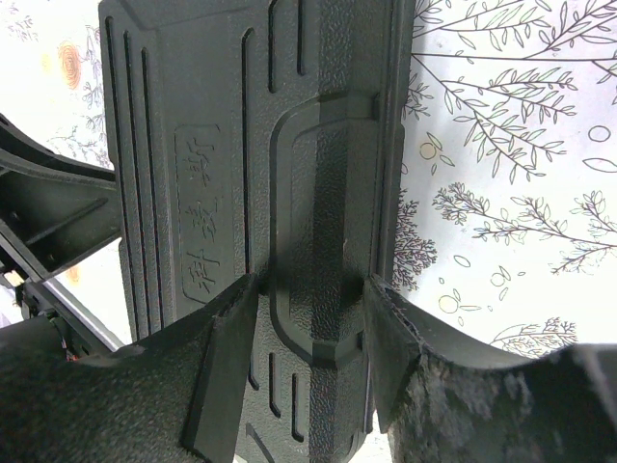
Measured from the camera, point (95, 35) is 29.0 centimetres away.
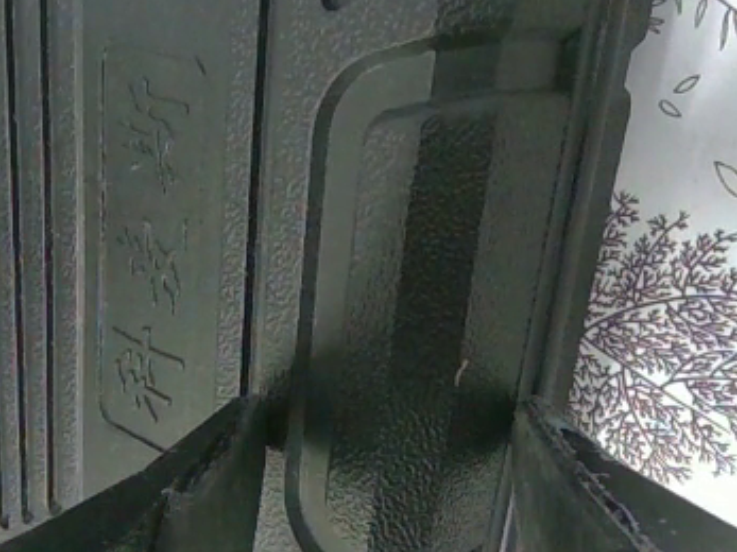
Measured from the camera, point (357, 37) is 12.0 centimetres away.
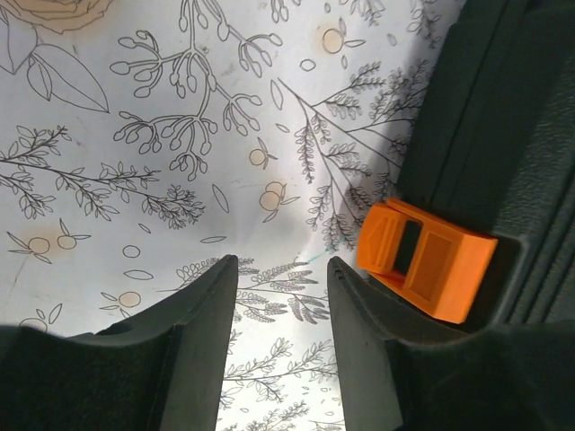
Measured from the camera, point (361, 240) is 15.6 centimetres away.
